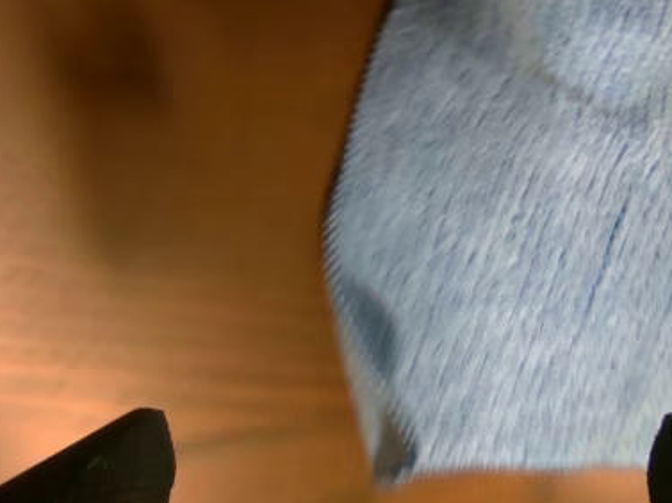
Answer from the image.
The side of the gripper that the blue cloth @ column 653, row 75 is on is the right.
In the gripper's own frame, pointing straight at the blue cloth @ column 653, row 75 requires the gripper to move up.
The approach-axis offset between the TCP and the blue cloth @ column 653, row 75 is 163 mm.
